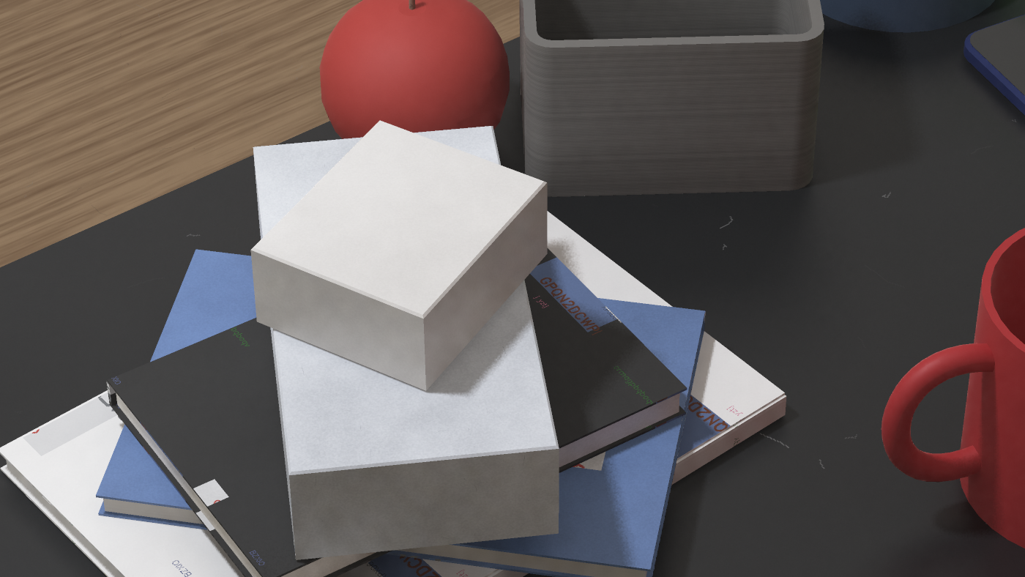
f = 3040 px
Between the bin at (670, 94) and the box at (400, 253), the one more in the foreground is the box.
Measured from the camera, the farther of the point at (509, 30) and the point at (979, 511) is the point at (509, 30).
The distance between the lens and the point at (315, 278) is 1009 mm.
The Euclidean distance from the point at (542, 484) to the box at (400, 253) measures 90 mm.
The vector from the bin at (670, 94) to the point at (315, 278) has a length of 221 mm.
